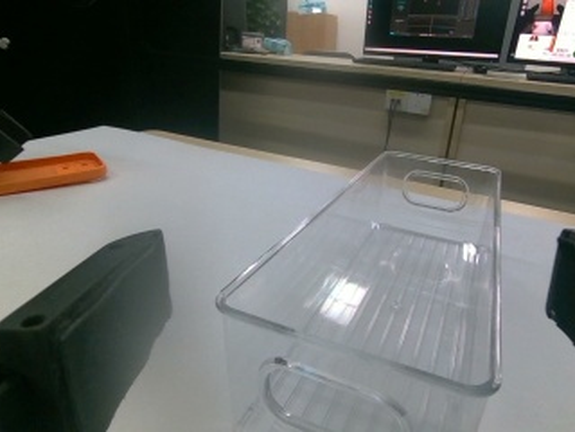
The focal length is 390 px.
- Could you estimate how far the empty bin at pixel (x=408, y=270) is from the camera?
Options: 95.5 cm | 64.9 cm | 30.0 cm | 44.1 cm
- 30.0 cm
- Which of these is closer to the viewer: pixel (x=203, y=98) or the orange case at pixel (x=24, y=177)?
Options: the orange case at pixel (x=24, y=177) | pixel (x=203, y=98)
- the orange case at pixel (x=24, y=177)
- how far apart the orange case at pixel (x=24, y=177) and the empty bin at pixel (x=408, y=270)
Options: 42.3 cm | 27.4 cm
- 42.3 cm
